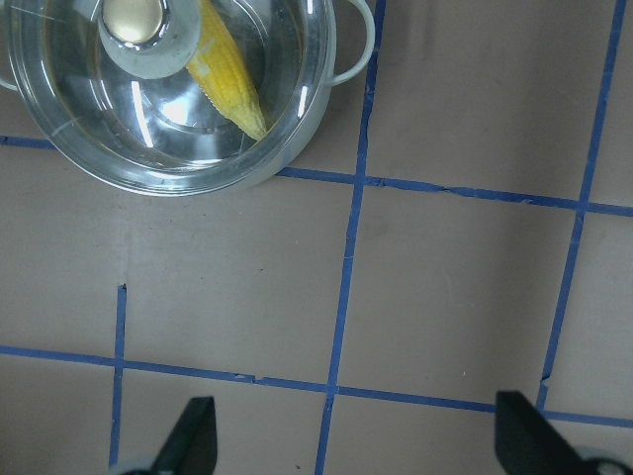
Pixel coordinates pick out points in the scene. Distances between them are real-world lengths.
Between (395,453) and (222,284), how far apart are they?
11.03 inches

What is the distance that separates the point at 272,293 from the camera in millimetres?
508

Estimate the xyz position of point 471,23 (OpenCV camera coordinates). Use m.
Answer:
(0.152, -0.213, 0.457)

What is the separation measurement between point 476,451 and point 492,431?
0.099 feet

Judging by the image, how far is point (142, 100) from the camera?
1.402ft

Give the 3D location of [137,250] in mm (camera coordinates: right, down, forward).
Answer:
(-198, 15, 504)

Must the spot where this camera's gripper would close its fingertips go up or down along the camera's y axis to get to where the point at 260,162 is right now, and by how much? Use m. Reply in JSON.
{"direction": "up", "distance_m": 0.115}

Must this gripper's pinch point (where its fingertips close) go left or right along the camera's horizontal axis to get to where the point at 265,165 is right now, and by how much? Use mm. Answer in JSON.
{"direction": "left", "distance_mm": 53}

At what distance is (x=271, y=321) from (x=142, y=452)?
0.742 ft

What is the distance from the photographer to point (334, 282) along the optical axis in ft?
1.65

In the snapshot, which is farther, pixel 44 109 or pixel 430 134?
pixel 430 134

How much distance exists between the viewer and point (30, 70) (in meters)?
0.35

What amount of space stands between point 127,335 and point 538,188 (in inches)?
18.78

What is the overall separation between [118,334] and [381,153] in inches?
13.98

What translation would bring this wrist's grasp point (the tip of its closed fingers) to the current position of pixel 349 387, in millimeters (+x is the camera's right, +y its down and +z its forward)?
(23, 113, 362)

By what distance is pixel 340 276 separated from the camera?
0.50 metres

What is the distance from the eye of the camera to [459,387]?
20.43 inches

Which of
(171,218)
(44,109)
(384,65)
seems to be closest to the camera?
(44,109)

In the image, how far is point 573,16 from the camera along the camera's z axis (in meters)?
0.45

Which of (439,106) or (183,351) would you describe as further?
(183,351)

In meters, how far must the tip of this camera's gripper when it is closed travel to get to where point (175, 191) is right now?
0.25

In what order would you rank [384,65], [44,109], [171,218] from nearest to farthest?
[44,109], [384,65], [171,218]

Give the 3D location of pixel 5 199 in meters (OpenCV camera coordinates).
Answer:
(-0.342, -0.042, 0.499)

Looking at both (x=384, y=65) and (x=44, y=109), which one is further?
(x=384, y=65)

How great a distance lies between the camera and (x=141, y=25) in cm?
28.3

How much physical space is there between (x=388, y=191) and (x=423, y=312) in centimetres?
13.9

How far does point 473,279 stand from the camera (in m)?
0.50
